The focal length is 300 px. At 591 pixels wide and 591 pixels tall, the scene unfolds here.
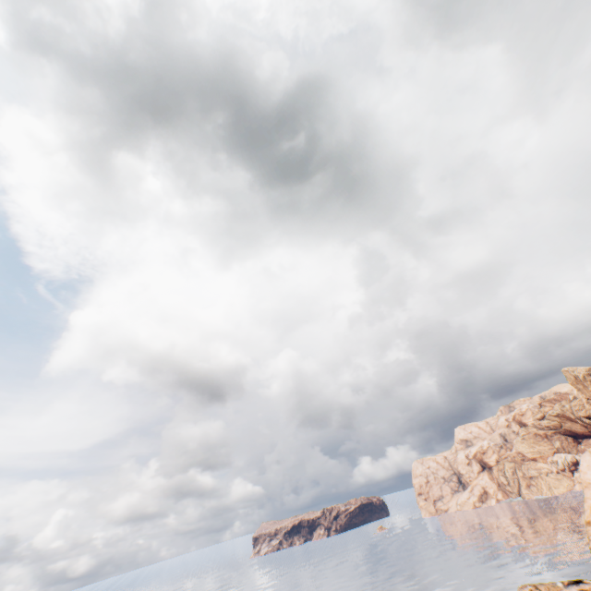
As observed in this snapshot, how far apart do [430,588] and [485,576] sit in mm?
13107

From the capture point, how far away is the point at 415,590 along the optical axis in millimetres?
73500

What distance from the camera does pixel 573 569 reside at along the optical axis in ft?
203

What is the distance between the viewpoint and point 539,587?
66.3ft

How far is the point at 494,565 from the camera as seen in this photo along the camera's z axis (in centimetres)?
7500

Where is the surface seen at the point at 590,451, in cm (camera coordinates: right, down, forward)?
(6324, 3335, 6334)

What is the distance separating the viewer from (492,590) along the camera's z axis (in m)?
62.7

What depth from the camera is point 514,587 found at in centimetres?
6119

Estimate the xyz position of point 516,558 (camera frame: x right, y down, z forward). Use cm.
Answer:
(5660, 6724, 7562)

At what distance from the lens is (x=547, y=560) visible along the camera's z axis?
69.3 metres

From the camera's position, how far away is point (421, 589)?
239 ft

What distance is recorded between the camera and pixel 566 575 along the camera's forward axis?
6019cm

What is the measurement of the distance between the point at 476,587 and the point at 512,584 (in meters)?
7.55

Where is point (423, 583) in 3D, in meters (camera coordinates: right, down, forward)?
(33.14, 74.53, 76.56)
